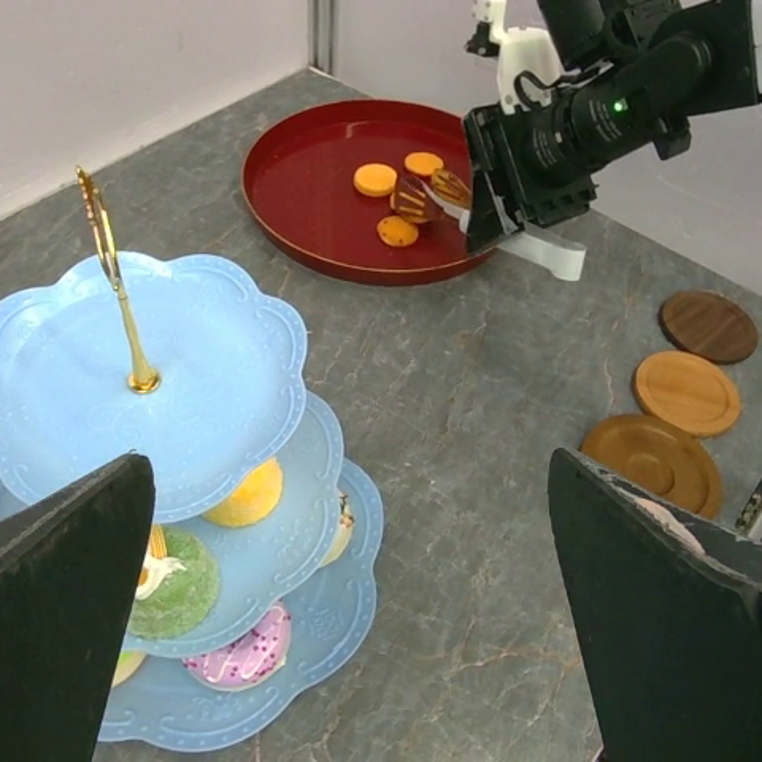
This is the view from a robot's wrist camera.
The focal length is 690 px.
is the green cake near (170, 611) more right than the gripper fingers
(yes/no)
no
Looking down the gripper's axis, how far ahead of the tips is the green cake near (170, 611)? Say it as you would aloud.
forty-seven millimetres
